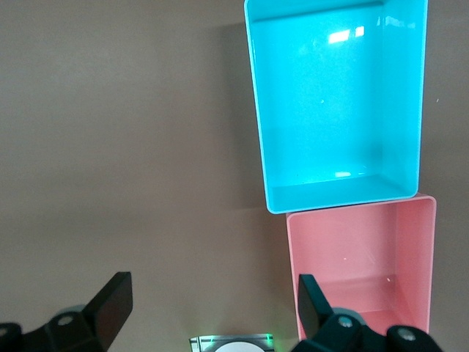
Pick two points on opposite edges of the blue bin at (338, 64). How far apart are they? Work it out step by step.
True size: about 25.6 cm
Edge pixels: (256, 106), (421, 106)
Size in the image = 421 - 256 = 165 px
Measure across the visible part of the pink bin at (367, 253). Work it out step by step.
True size: about 25.5 cm
Edge pixels: (292, 270), (431, 262)
Size in the image = sqrt((431 - 292)^2 + (270 - 262)^2) = 139 px
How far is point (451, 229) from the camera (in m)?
0.574
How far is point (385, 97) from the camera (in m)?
0.495
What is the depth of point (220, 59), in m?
0.493
